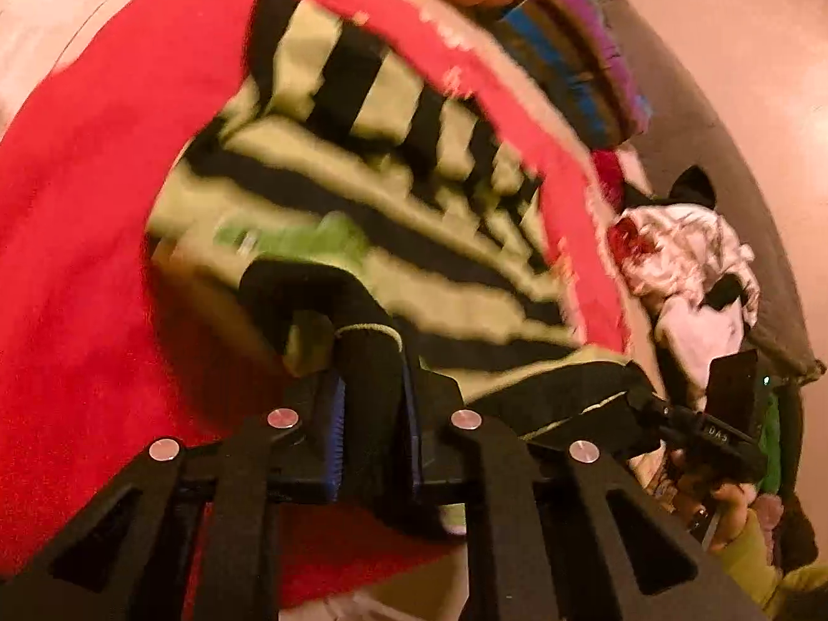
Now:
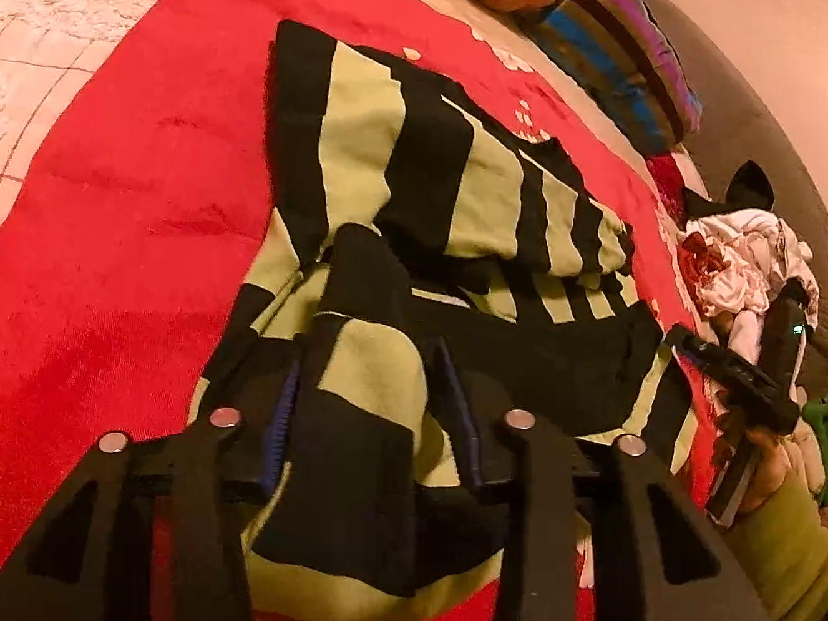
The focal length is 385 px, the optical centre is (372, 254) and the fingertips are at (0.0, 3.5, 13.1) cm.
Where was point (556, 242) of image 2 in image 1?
[448, 149]
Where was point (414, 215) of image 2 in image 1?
[333, 101]
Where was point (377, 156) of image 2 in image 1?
[314, 63]
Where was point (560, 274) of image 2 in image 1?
[449, 172]
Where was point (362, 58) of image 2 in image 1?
[319, 10]
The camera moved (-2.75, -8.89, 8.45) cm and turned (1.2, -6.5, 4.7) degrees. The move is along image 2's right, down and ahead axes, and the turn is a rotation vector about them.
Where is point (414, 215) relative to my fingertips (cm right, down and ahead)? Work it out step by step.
Match in image 1: (333, 101)
Lens distortion: too large to triangulate
Depth by eye: about 19.7 cm
Right of the camera = (x - centre x) * depth / focal length = (414 - 372) * 19.7 / 385 = 2.1 cm
Down from the camera = (y - centre y) * depth / focal length = (215 - 254) * 19.7 / 385 = -2.0 cm
From the fingertips = (right, down, depth) - fingertips = (2.1, -2.0, 19.7) - (0.0, 3.5, 13.1) = (2.1, -5.5, 6.6) cm
Is that point where the fingertips would close? no
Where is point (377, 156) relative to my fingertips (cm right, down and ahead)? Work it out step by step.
Match in image 1: (314, 63)
Lens distortion: too large to triangulate
Depth by eye: about 19.3 cm
Right of the camera = (x - centre x) * depth / focal length = (377 - 372) * 19.3 / 385 = 0.3 cm
Down from the camera = (y - centre y) * depth / focal length = (156 - 254) * 19.3 / 385 = -4.9 cm
From the fingertips = (right, down, depth) - fingertips = (0.3, -4.9, 19.3) - (0.0, 3.5, 13.1) = (0.3, -8.4, 6.2) cm
Is that point where the fingertips would close? no
